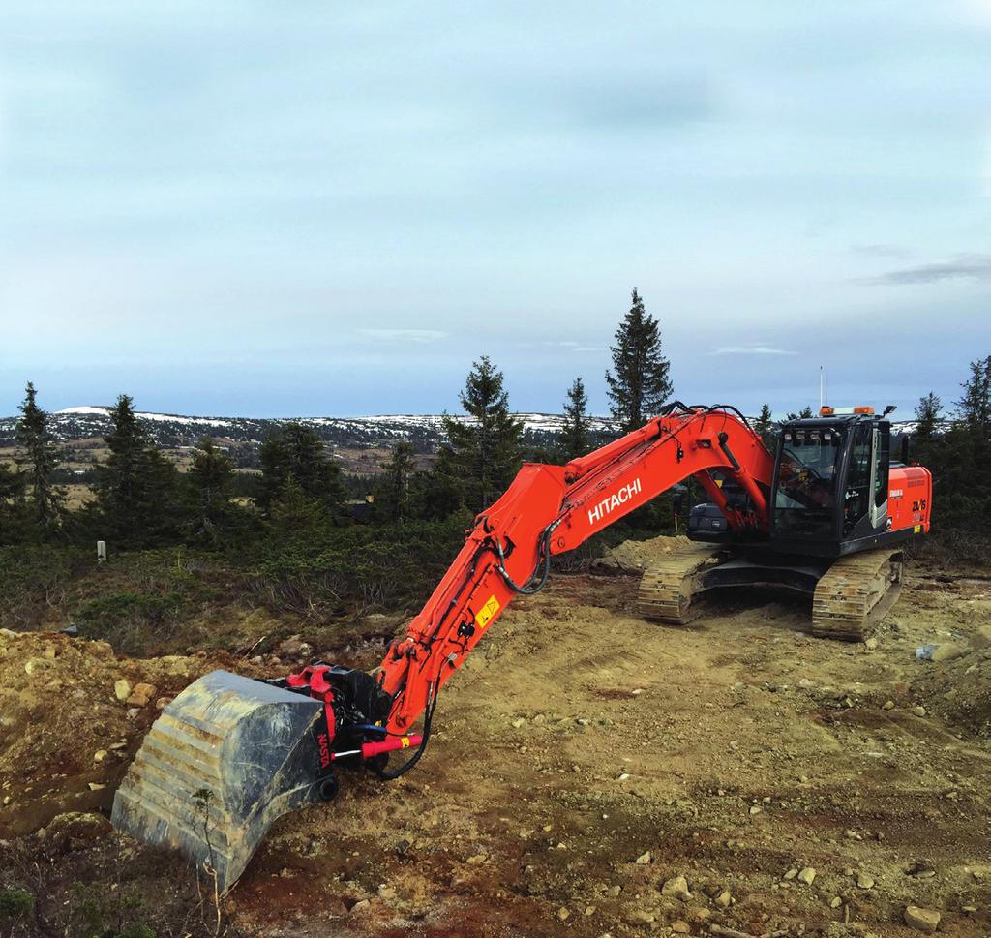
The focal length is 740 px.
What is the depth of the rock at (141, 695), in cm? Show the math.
Opposite edges: (128, 697), (155, 697)
Actual size ≈ 22.3 cm
Size in the image = 155 − 128 = 27 px
Depth = focal length × actual size / size in the image = 740 × 22.3 / 27 = 611.2 cm
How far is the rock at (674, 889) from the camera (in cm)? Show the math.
Opposite edges: (660, 892), (690, 892)
Actual size ≈ 17.1 cm
Size in the image = 690 − 660 = 30 px
Depth = focal length × actual size / size in the image = 740 × 17.1 / 30 = 421.8 cm
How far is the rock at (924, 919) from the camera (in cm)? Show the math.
Opposite edges: (902, 914), (939, 924)
Actual size ≈ 20.4 cm
Size in the image = √((939 − 902)² + (924 − 914)²) = 38 px
Depth = focal length × actual size / size in the image = 740 × 20.4 / 38 = 397.3 cm
